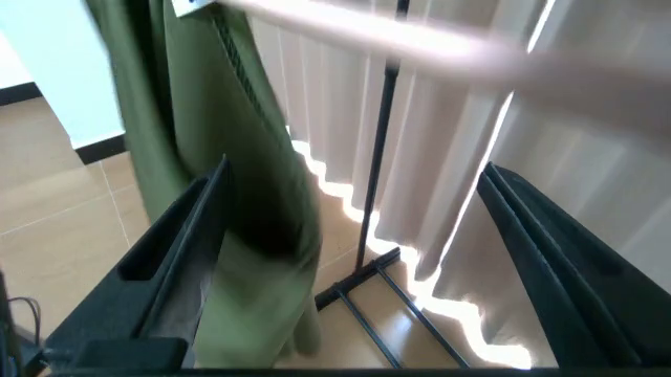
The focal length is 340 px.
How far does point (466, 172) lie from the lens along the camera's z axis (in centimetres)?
78.7

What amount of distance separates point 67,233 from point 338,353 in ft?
3.611

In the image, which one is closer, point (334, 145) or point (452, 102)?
point (452, 102)

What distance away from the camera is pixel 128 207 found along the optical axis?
1.340m

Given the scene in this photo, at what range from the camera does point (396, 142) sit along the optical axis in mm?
938

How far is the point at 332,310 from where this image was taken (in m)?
1.059

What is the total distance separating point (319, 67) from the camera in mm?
976

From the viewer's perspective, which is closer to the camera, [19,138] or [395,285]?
[395,285]

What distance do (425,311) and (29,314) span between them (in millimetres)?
1231

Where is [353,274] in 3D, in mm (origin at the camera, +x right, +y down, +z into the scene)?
(65, 284, 1128)

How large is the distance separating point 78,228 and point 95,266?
221 millimetres

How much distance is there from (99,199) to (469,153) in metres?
1.413

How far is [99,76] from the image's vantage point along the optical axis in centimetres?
138.9

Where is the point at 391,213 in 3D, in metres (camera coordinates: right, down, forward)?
(0.185, 0.076, 1.101)

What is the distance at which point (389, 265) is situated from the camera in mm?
1153

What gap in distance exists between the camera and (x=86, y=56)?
131.7 centimetres

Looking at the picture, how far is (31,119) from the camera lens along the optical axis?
176.8cm

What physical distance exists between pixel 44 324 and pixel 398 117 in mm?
1228

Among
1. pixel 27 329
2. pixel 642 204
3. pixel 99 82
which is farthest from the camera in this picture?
pixel 99 82

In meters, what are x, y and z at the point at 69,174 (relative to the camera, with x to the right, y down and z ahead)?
(-1.170, -0.067, 1.479)

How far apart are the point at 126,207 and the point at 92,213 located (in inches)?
5.11

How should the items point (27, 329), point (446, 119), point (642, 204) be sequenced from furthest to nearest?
1. point (27, 329)
2. point (446, 119)
3. point (642, 204)

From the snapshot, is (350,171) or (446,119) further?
(350,171)
